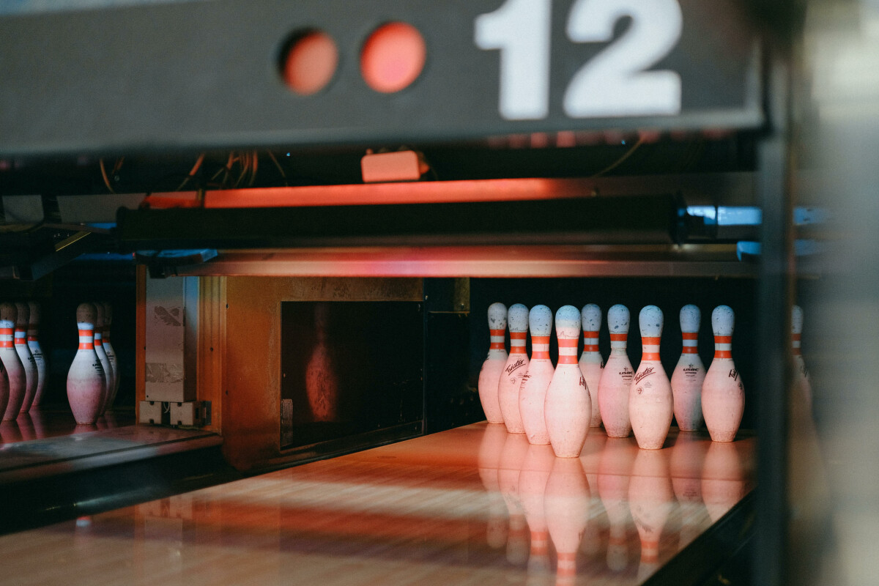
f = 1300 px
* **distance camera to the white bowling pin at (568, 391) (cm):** 325
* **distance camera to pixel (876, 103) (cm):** 165
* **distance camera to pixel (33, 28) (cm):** 177
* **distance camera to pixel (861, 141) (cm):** 166
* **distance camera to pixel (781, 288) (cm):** 164
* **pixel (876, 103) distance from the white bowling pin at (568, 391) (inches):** 66
